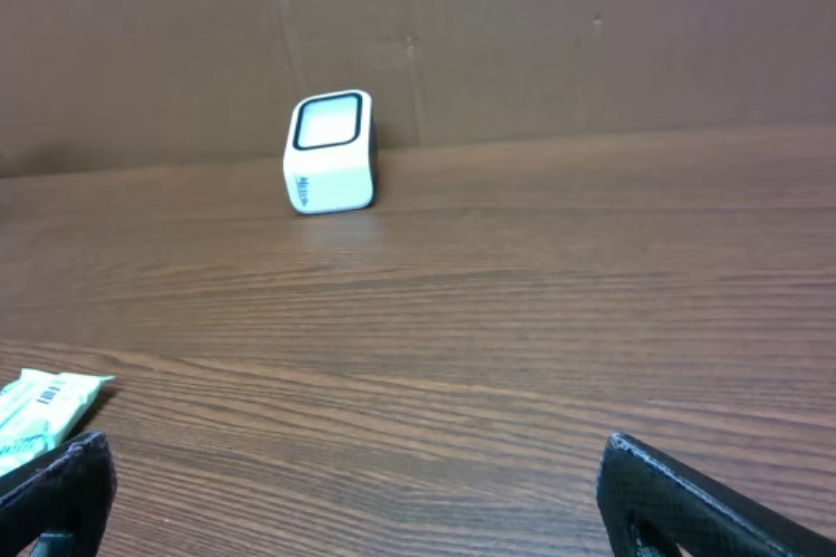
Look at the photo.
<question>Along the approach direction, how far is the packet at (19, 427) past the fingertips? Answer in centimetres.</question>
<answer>18.2 centimetres.</answer>
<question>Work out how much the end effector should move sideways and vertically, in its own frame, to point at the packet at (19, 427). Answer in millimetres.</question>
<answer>Left: 220 millimetres; down: 154 millimetres.</answer>
